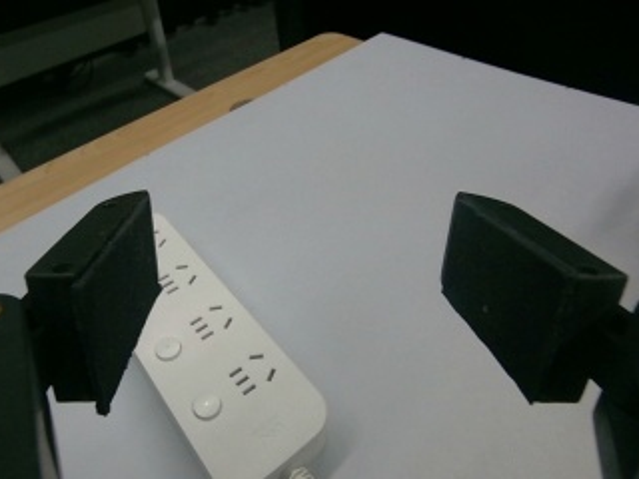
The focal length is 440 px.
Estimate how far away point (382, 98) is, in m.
0.490
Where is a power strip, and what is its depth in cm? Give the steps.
Position in the image: (244, 404)
Edges: (166, 402), (257, 321)
Apparent span = √((257 − 166)² + (402 − 321)²) = 122 px
Actual span ≈ 6.7 cm
Distance = focal length × actual span / apparent span = 440 × 6.7 / 122 = 24.2 cm
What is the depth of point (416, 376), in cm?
26.1
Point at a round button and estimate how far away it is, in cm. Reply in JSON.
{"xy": [206, 404], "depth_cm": 22.3}
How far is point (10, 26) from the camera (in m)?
1.418
